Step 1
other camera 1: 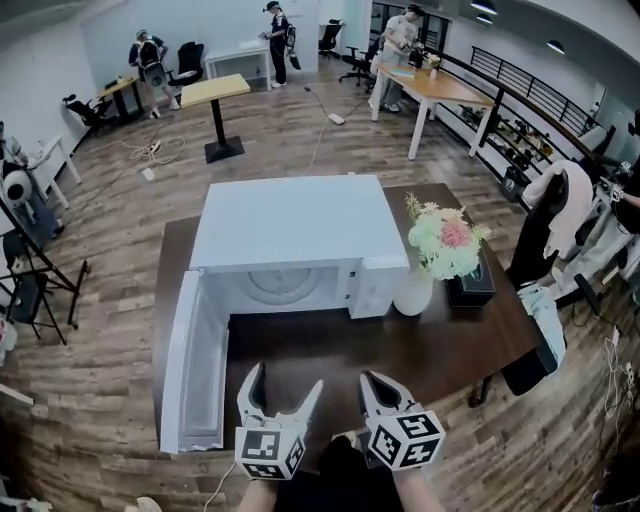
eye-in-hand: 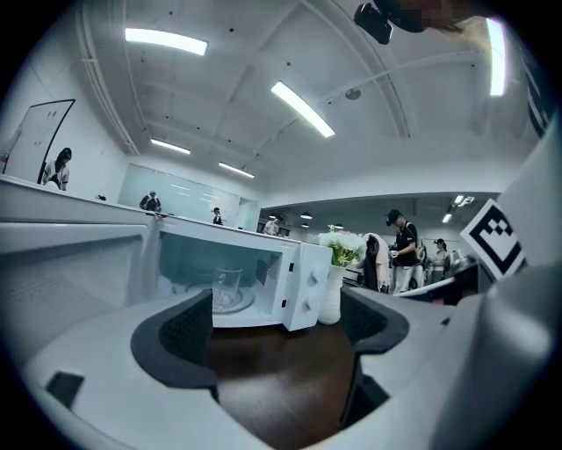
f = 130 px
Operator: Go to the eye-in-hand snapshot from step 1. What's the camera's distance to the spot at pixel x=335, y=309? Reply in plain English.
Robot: The spot at pixel x=335, y=309 sits about 0.37 metres away.
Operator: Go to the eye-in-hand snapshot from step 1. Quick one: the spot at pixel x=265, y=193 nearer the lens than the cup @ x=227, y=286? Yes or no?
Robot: No
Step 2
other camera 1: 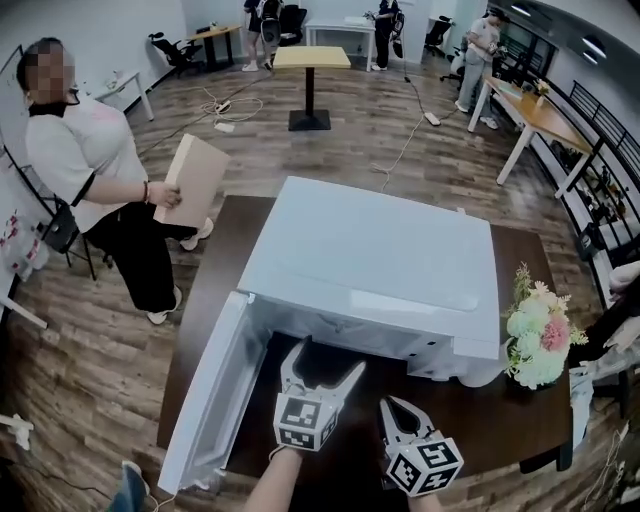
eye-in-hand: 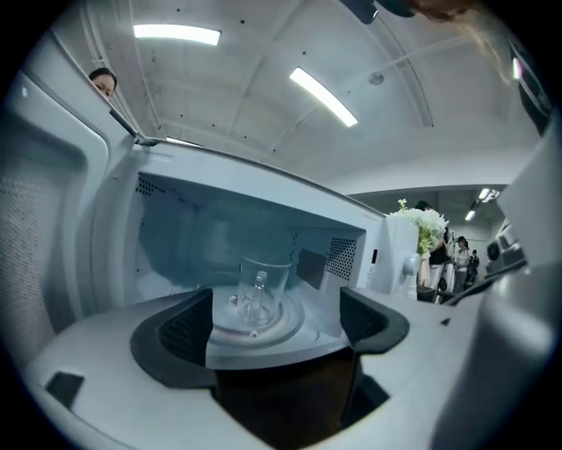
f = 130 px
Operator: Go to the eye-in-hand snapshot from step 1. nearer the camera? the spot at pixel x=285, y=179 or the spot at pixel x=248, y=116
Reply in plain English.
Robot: The spot at pixel x=248, y=116 is in front.
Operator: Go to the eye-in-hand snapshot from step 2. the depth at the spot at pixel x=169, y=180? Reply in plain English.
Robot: Somewhere near 0.10 metres.
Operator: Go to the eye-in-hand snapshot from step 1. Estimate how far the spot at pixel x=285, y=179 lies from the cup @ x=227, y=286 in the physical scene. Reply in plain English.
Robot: Somewhere around 5.22 metres.
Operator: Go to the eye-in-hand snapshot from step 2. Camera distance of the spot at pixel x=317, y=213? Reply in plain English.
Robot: 0.14 metres from the camera.
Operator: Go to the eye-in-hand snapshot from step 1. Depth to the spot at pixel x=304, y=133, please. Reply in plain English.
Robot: 3.18 metres from the camera.
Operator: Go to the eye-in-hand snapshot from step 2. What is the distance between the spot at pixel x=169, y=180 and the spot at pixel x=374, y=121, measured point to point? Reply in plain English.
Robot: That's roughly 3.72 metres.
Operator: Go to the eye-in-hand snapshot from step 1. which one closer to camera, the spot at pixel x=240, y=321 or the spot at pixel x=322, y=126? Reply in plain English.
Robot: The nearer one is the spot at pixel x=240, y=321.
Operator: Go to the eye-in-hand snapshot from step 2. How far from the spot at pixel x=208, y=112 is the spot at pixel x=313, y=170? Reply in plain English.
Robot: They're about 3.80 metres apart.
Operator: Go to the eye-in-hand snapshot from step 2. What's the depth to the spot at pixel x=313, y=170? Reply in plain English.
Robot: The depth is 4.34 metres.
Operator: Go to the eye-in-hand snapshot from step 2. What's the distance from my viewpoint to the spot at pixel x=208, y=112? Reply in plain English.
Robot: The depth is 2.82 metres.
